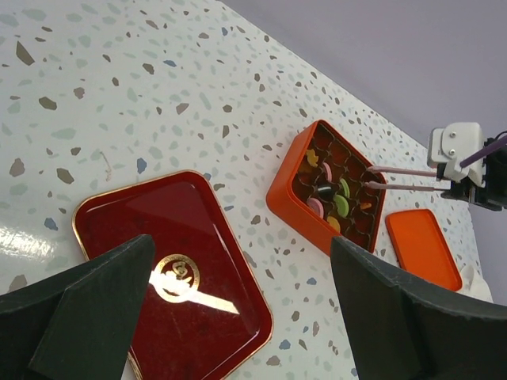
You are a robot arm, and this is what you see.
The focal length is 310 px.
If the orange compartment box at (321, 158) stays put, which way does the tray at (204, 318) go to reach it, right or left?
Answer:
Right
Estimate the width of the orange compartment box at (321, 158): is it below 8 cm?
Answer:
No
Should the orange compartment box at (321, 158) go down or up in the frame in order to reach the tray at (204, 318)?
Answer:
Down
